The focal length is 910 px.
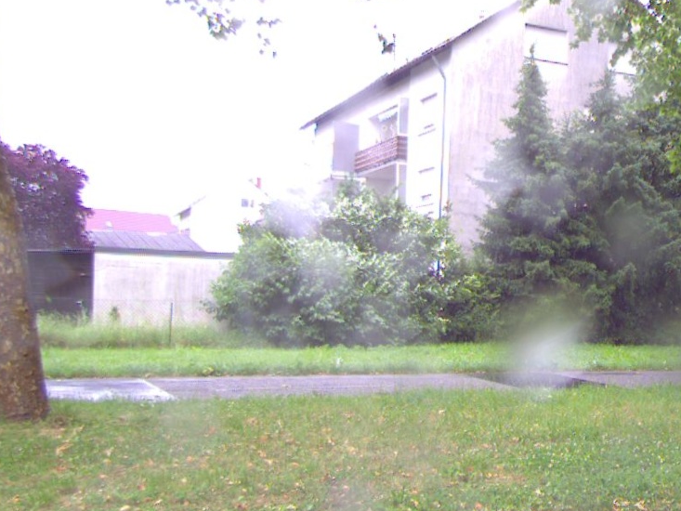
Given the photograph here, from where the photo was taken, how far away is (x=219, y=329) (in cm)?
2462

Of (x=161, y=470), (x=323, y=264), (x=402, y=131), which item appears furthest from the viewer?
(x=402, y=131)

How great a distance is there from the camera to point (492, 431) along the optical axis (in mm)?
8593

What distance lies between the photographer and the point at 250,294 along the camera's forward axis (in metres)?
24.9

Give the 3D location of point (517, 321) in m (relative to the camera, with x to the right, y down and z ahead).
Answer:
(5.76, 2.01, 29.14)

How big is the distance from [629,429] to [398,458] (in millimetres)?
3050

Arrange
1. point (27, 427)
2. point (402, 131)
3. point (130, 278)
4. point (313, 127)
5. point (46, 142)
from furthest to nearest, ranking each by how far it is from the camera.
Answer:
point (46, 142), point (313, 127), point (402, 131), point (130, 278), point (27, 427)

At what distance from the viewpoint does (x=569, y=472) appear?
6746 millimetres

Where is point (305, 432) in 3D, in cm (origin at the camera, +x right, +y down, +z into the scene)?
(-31, 154, 835)

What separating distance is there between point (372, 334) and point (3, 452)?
60.5ft

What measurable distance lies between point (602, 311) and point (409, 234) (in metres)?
7.26

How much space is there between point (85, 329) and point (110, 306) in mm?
4611

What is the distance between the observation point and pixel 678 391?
11601 millimetres

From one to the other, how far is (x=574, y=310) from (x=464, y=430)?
2163cm

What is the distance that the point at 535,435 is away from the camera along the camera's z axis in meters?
8.59

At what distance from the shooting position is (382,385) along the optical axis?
1150cm

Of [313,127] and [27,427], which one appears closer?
[27,427]

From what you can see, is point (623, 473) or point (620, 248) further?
point (620, 248)

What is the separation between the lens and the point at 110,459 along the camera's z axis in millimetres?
7193

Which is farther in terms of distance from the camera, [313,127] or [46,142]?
[46,142]

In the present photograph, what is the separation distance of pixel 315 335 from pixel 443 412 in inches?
608

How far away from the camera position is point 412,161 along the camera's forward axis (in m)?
37.1

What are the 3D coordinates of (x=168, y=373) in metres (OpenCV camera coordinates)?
(-2.31, 1.57, 13.11)
